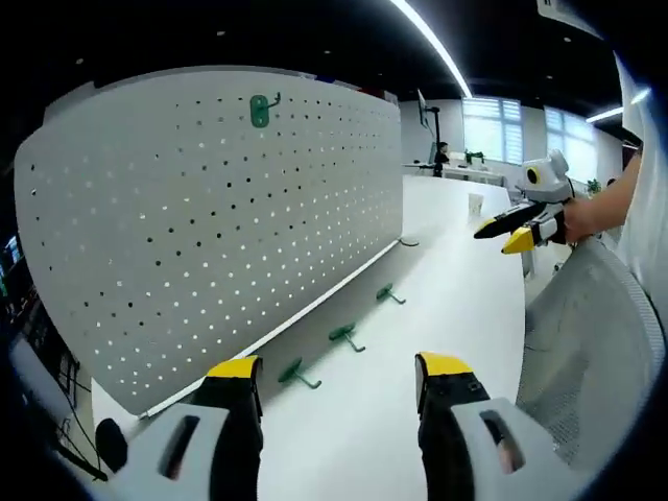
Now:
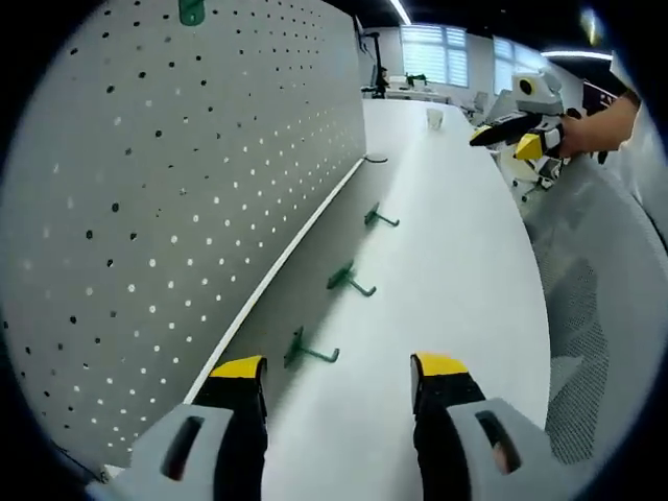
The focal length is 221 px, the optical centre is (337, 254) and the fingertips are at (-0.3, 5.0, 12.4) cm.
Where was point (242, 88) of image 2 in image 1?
[297, 179]
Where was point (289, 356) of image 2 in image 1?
[283, 377]
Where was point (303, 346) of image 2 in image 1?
[297, 372]
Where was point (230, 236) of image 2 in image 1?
[253, 293]
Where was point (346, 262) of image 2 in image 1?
[349, 324]
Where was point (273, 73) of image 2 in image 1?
[322, 167]
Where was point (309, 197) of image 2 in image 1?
[337, 269]
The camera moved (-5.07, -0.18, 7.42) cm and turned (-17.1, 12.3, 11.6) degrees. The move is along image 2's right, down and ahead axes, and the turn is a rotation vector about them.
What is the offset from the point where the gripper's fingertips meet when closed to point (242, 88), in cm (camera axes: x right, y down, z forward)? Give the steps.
Same point in image 1: (297, 179)
Lens distortion: too large to triangulate
Depth ≈ 14.8 cm
Right of the camera ≈ -8.8 cm
Down from the camera ≈ -15.5 cm
Offset = (right, down, depth) - fingertips = (-8.8, -15.5, 14.8) - (-0.3, 5.0, 12.4) = (-8.5, -20.5, 2.4) cm
Between the fingers? no
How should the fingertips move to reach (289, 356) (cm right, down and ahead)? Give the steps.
Same point in image 1: (283, 377)
Lens distortion: too large to triangulate
Depth ≈ 18.7 cm
Right of the camera ≈ -4.4 cm
Down from the camera ≈ 9.4 cm
Offset = (right, down, depth) - fingertips = (-4.4, 9.4, 18.7) - (-0.3, 5.0, 12.4) = (-4.1, 4.4, 6.3) cm
Between the fingers? no
